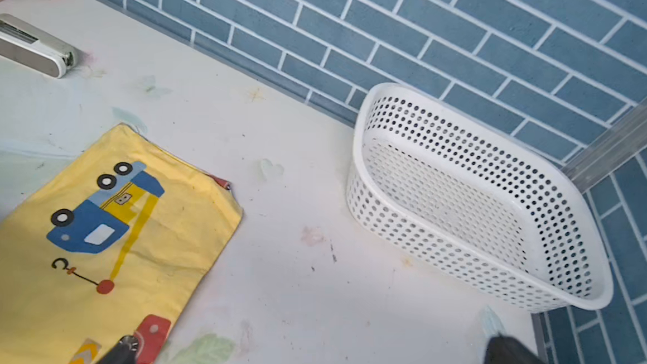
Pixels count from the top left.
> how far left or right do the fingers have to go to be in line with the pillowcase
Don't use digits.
Left by one hundred eighty-eight millimetres
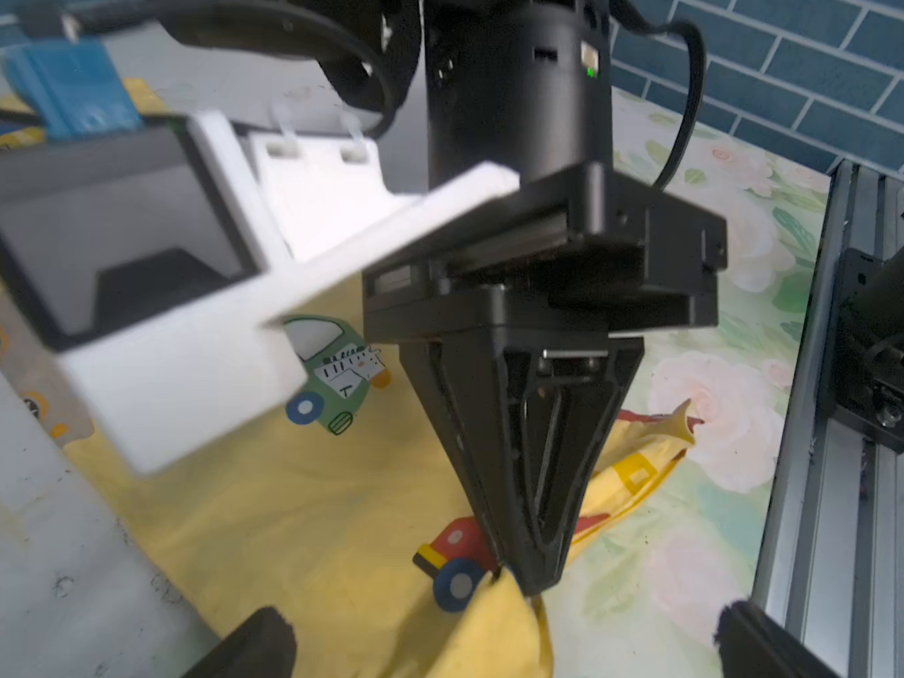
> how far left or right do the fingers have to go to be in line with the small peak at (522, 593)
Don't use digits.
Right by six millimetres
